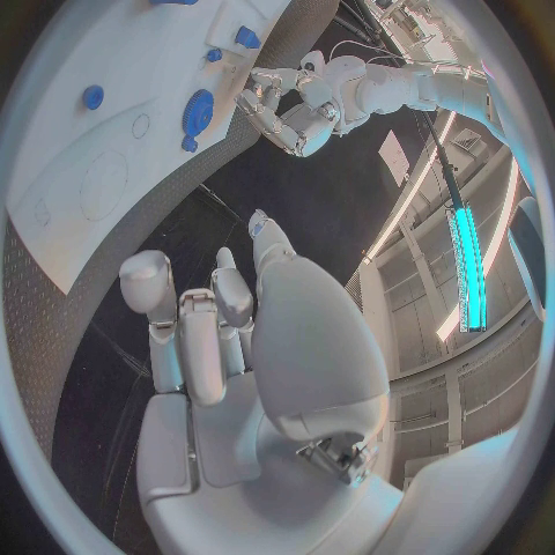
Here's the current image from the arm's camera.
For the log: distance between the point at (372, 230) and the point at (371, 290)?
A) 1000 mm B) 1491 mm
B

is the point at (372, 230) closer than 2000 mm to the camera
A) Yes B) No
A

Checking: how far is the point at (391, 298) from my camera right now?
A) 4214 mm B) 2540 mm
B

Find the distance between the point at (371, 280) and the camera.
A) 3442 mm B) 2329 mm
B

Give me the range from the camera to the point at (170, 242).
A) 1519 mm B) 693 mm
B

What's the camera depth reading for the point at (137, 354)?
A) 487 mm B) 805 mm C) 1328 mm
A

